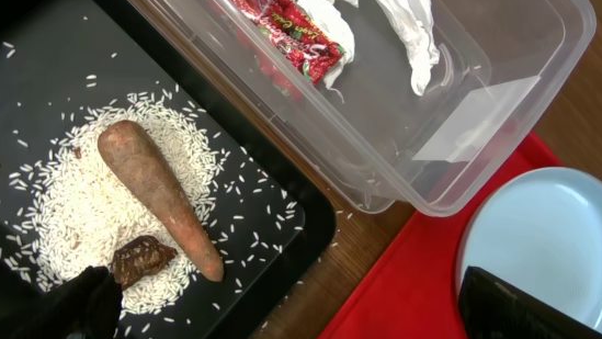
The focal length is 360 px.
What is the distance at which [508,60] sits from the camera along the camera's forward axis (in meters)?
0.294

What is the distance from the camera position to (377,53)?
0.303 metres

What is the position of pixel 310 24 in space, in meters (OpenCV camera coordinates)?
(0.007, -0.110, 0.267)

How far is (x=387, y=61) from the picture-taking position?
1.000 ft

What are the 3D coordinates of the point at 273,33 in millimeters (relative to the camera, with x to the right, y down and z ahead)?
(-21, -104, 269)

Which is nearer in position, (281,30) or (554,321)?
(554,321)

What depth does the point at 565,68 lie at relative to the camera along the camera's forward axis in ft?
0.738

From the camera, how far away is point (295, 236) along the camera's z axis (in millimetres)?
280

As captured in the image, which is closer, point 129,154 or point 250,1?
point 129,154

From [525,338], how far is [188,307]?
0.233m

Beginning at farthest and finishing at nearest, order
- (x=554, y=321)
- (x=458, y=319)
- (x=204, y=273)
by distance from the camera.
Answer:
1. (x=458, y=319)
2. (x=204, y=273)
3. (x=554, y=321)

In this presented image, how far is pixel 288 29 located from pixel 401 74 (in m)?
0.108

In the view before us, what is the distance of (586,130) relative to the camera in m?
0.367

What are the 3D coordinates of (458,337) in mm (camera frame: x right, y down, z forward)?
(136, 145, 314)

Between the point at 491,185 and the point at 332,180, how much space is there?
0.501 ft

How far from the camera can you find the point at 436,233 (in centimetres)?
31.2

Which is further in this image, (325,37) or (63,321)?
(325,37)

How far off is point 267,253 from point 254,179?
5.8cm

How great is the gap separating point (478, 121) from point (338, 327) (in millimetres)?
189

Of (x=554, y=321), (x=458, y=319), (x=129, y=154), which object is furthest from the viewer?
(x=458, y=319)

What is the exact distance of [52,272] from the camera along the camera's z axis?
9.25 inches

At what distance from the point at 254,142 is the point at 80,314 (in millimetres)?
196

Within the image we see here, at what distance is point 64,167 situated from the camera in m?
0.239
